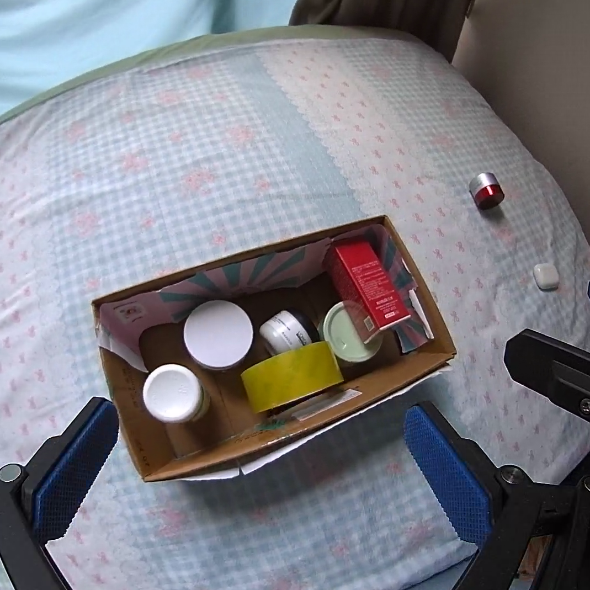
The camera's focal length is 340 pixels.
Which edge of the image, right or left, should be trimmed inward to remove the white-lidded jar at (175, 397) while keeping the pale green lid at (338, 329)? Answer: Left
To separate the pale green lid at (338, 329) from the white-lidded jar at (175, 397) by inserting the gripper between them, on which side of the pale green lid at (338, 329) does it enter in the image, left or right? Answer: Left
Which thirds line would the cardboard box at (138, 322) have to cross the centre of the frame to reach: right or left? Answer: Right
